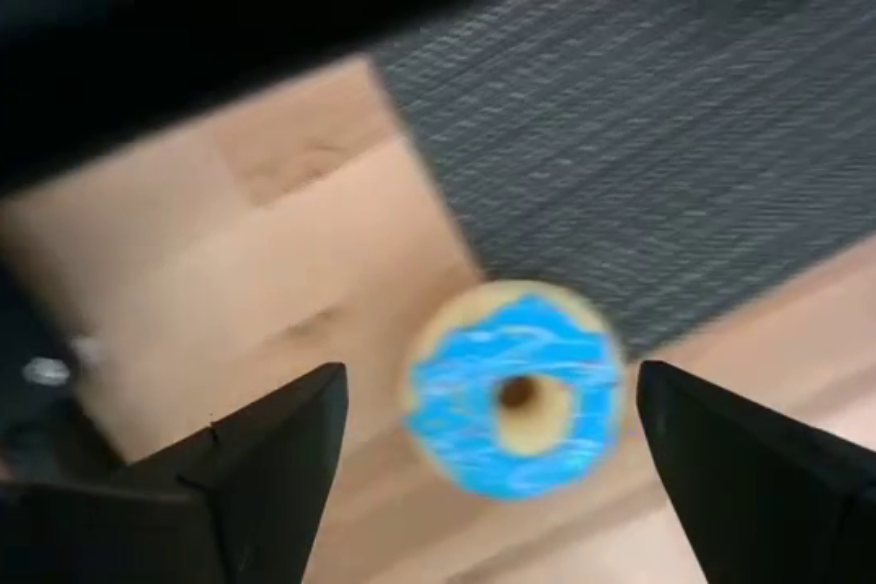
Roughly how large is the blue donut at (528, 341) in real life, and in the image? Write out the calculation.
Actual span ≈ 7.6 cm
Opposite edges: (446, 472), (588, 331)
Span in pixels = sqrt((588 - 446)^2 + (472 - 331)^2) = 200 px
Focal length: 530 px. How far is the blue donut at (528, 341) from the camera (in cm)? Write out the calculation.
Distance = focal length * actual span / span in pixels = 530 * 7.6 / 200 = 20.1 cm
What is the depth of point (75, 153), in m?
0.190
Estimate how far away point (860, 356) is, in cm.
22.4
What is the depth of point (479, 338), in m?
0.186
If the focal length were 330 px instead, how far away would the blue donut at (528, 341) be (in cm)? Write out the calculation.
Distance = focal length * actual span / span in pixels = 330 * 7.6 / 200 = 12.5 cm
